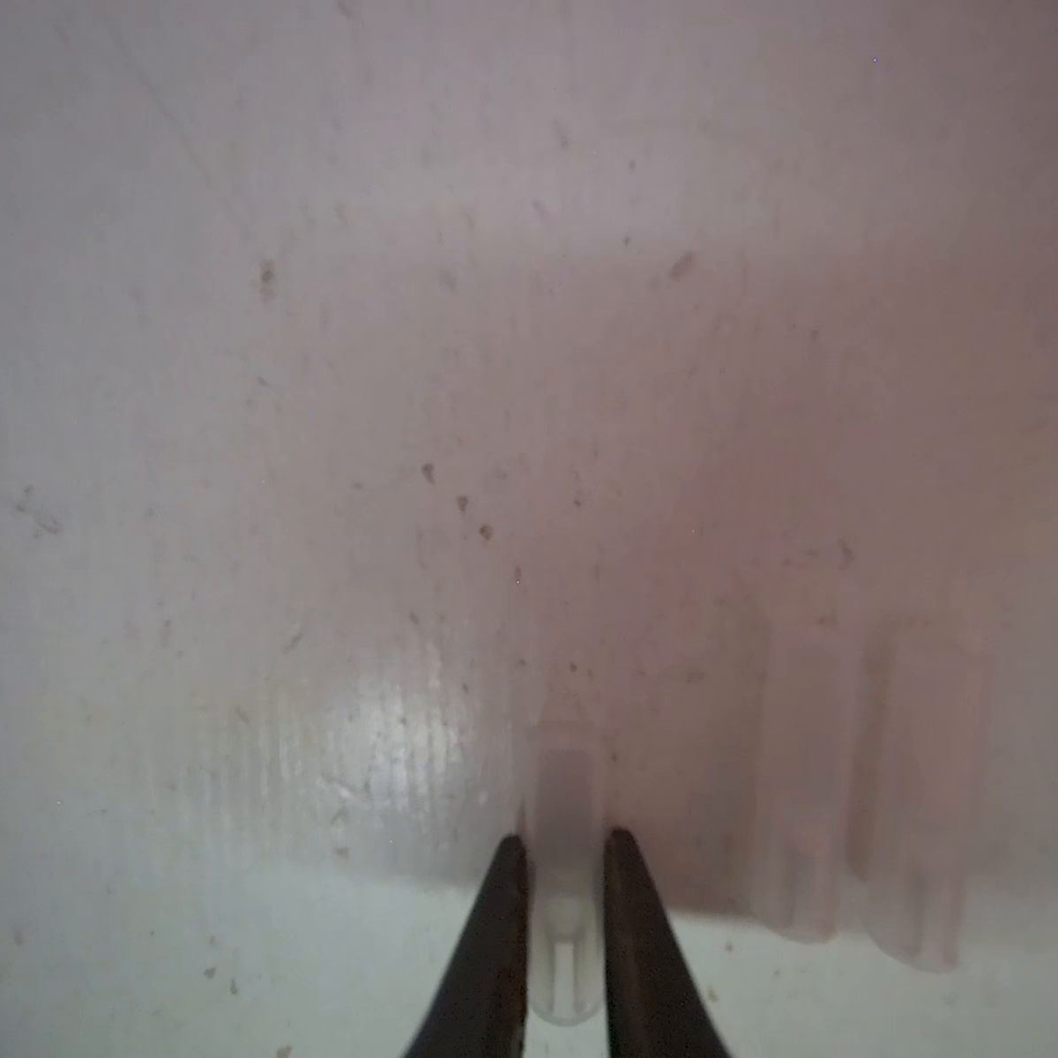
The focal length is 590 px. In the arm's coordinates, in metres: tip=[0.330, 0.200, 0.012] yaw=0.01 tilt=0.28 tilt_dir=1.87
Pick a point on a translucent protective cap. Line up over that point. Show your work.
Translucent protective cap: pixel (567, 804)
Spot straight below the gripper: (576, 863)
Offset right in the image ~ -0.001 m
Offset up in the image ~ 0.010 m
Image right, in the arm's axes = (cos(yaw), sin(yaw)) = (cos(0.01), sin(0.01)) = (1.000, 0.010)
Image up, in the arm's axes = (-sin(yaw), cos(yaw)) = (-0.010, 1.000)
Move = offset right * image right + offset up * image up = -0.001 * (1.000, 0.010) + 0.010 * (-0.010, 1.000) = (-0.001, 0.010) m
New position = tip + move = (0.330, 0.200) + (-0.001, 0.010) = (0.329, 0.210) m
Distance to move = sqrt((-0.001)**2 + 0.010**2) = 0.010 m
Lined up before the move (within 0.02 m)? 0.010 < 0.02, so yes
